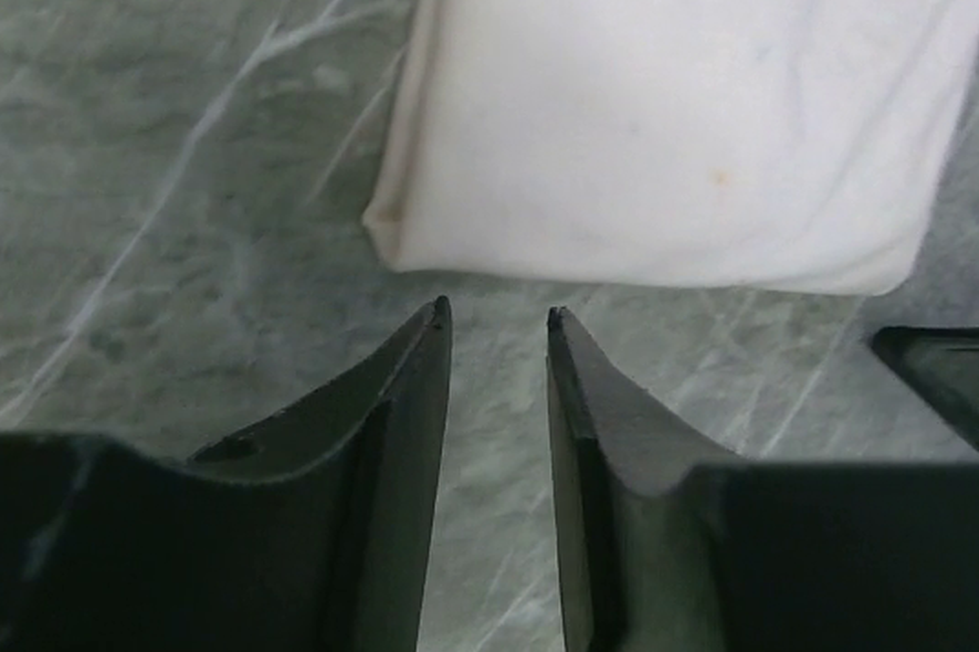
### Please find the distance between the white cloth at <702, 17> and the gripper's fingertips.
roughly 11.9 cm

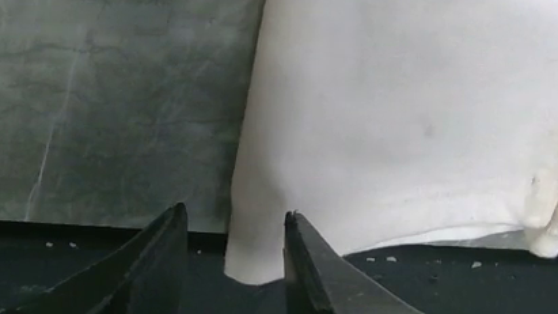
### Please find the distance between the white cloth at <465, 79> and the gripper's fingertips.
roughly 8.7 cm

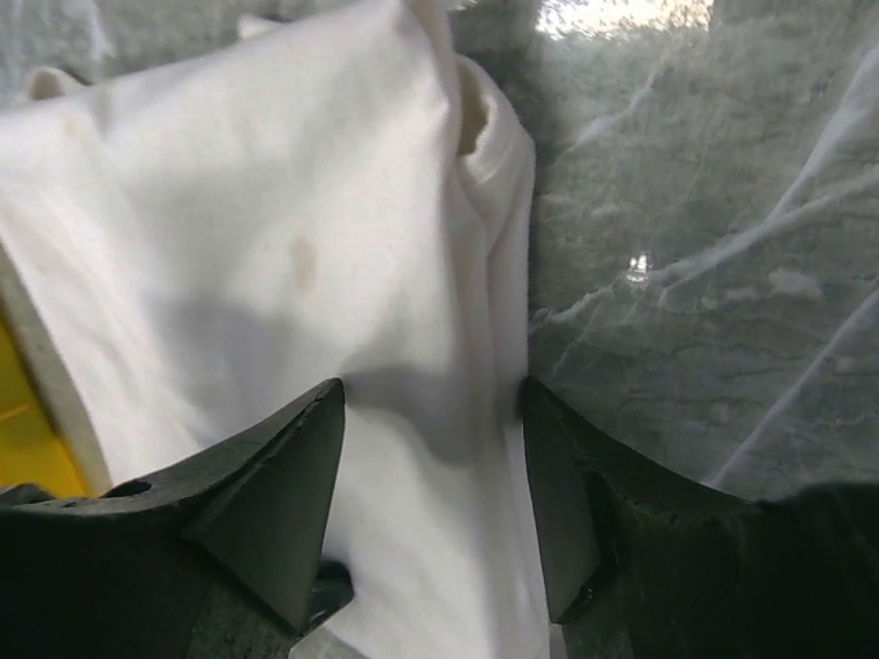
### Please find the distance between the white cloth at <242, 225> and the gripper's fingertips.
roughly 7.5 cm

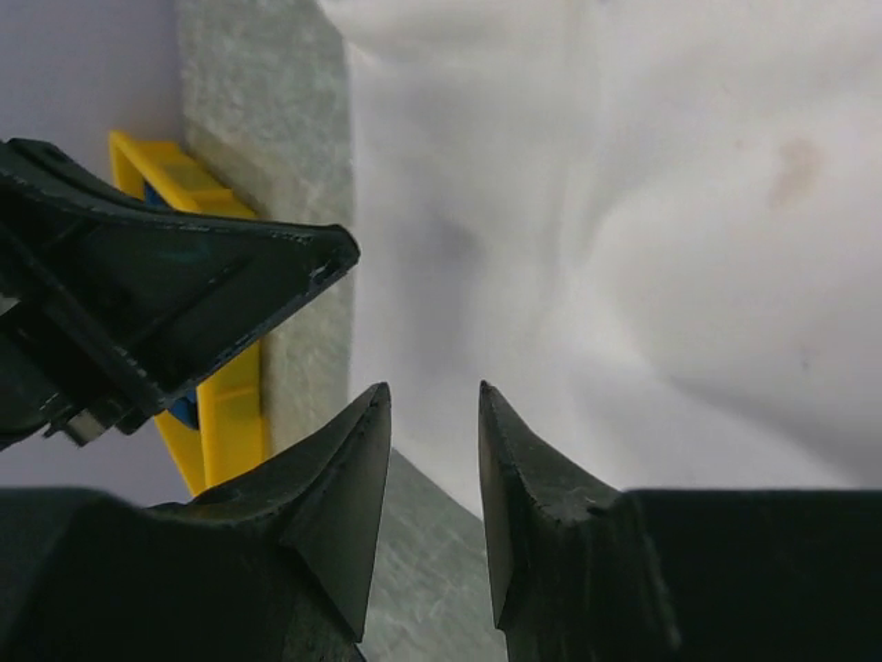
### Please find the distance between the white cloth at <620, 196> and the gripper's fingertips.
roughly 10.7 cm

